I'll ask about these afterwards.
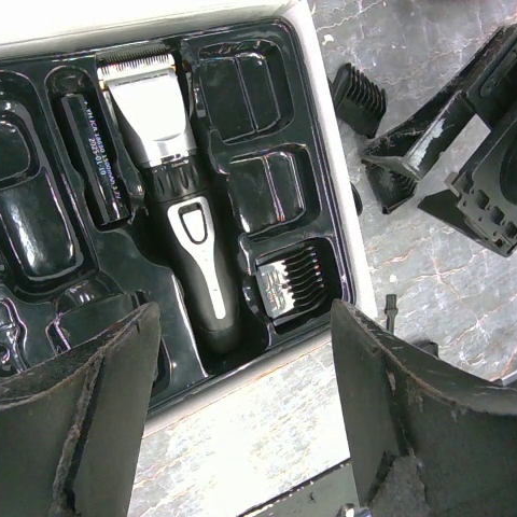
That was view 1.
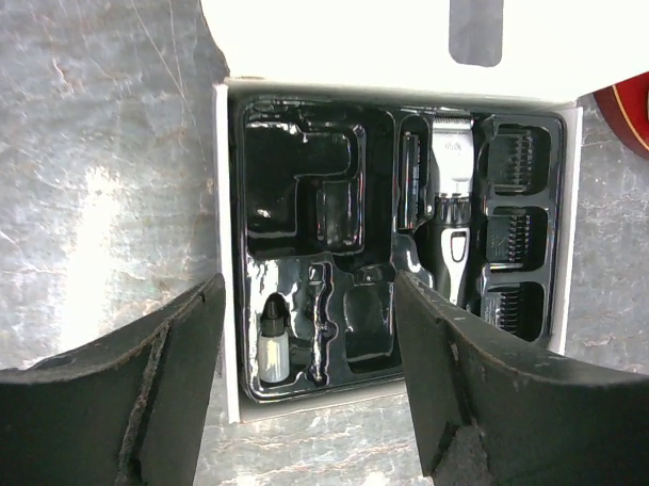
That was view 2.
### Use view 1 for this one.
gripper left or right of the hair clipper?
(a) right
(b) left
a

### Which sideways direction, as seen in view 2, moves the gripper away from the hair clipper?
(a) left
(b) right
a

